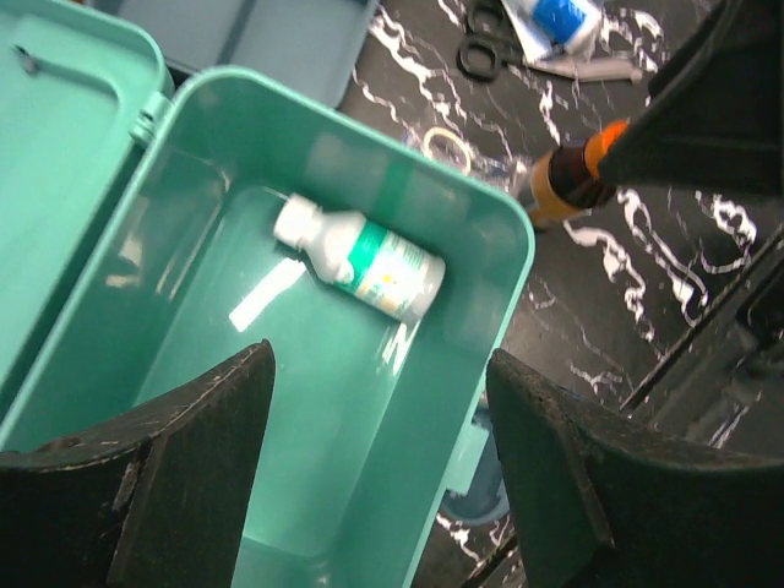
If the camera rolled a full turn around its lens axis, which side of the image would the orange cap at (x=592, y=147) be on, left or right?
right

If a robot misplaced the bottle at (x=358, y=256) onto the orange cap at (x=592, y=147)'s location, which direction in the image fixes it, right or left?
left

